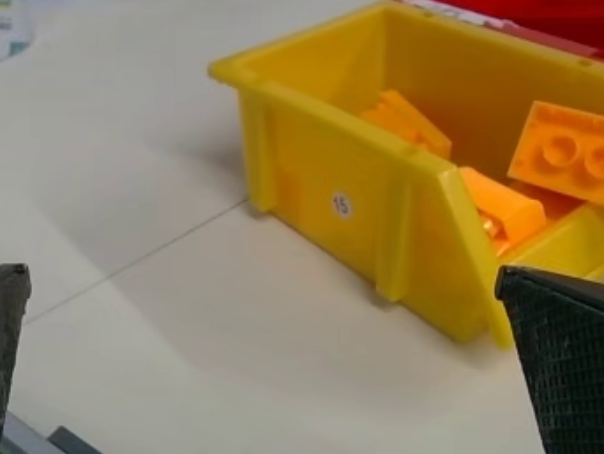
> What is the depth value of the point at (218, 302) in inches? Write numbers in words.
Twelve inches
> Compare the point at (449, 262) with the point at (258, 204): which one is closer to the camera?
The point at (449, 262)
> how far away is the point at (59, 304) from the camera in this shot
(Unit: inches) Write numbers in words.
Twelve inches
> Can you tell how far the point at (255, 75) is from the camera in inches? Write numbers in words.
Twelve inches
> Is the point at (71, 288) more distant from the camera than 6.6 inches?
Yes
> How far from the camera would you say the point at (585, 138) is in inches? Write numbers in words.
Eleven inches
